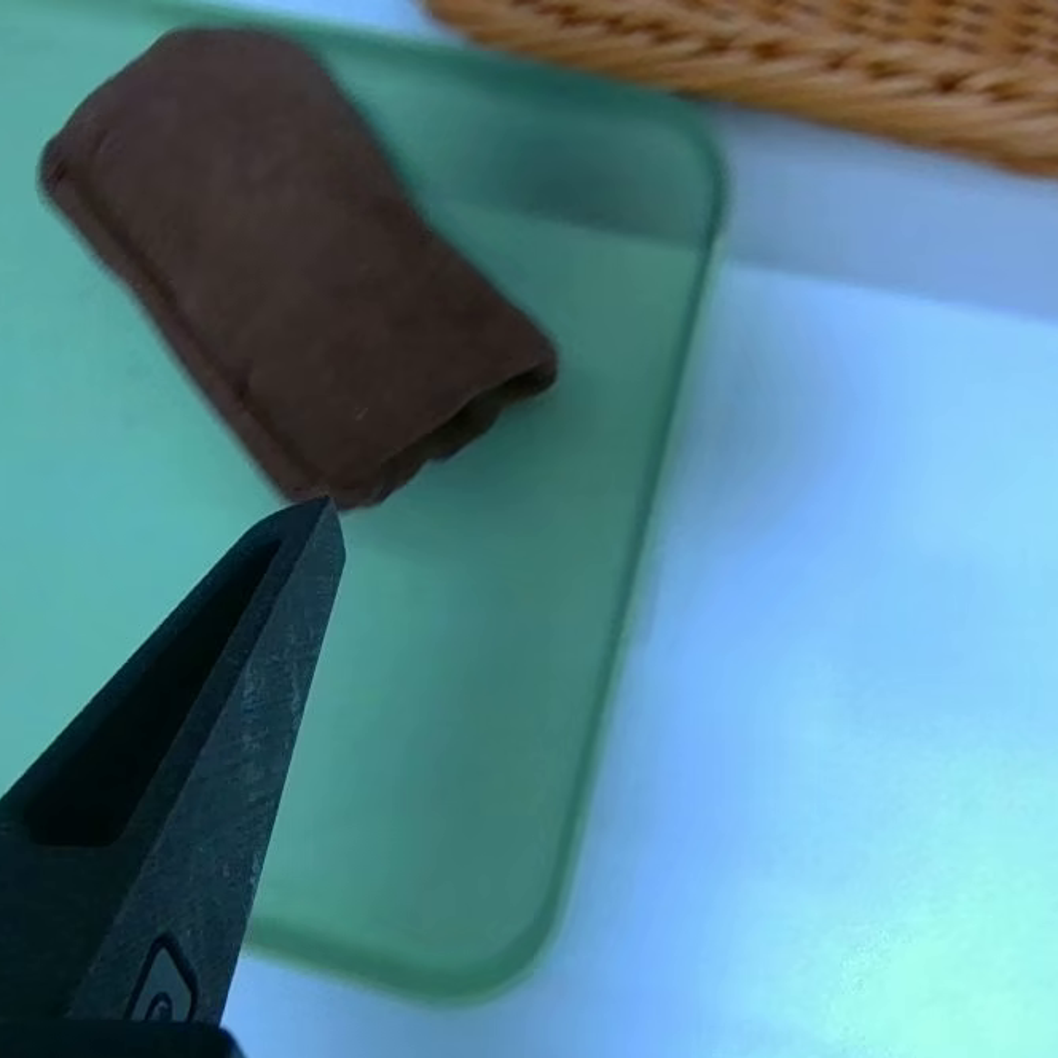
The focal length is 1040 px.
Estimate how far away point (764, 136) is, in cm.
30.6
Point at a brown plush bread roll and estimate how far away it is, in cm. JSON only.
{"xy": [356, 348], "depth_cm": 24.6}
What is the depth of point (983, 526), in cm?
29.3
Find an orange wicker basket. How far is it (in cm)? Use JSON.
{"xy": [1007, 69], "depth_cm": 21.1}
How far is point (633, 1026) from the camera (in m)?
0.291
